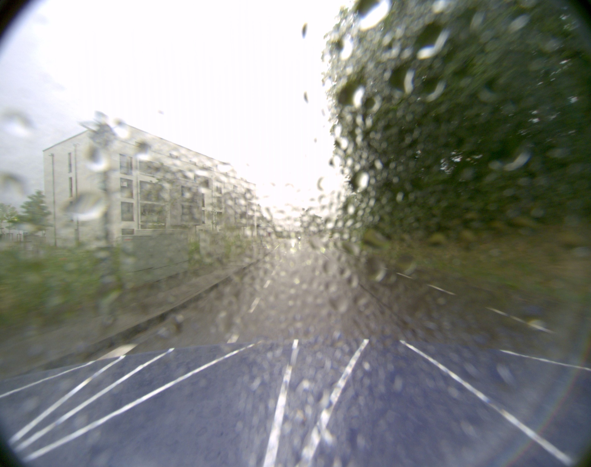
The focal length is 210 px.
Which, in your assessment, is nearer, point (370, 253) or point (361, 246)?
point (370, 253)

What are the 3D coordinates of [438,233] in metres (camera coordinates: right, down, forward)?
(7.94, -0.15, 11.64)

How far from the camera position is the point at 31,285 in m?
4.13

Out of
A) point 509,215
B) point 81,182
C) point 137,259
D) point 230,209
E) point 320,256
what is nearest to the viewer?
point 137,259

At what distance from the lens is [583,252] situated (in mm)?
5278

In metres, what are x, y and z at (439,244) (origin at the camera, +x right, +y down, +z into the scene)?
(7.61, 0.45, 11.09)

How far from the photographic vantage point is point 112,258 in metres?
6.72

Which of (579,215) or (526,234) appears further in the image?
(526,234)

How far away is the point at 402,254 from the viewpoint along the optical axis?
1233 centimetres

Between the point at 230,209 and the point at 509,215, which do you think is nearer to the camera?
the point at 509,215

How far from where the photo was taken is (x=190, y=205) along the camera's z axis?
31761mm

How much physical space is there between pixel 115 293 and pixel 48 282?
3.83ft

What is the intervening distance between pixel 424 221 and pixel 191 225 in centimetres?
3327

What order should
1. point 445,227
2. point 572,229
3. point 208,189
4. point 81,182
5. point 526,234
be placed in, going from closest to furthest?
point 572,229 < point 526,234 < point 445,227 < point 81,182 < point 208,189

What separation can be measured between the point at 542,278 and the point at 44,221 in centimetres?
2149

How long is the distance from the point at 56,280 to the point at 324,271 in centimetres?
780

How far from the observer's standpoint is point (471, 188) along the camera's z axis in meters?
9.45

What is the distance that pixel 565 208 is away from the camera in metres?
6.42

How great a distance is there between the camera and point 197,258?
10001 mm

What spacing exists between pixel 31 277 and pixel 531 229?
14504mm

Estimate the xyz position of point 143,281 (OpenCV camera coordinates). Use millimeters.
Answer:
(-4329, 1284, 5851)

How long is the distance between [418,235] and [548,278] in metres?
8.47

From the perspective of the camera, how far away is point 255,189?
162 ft
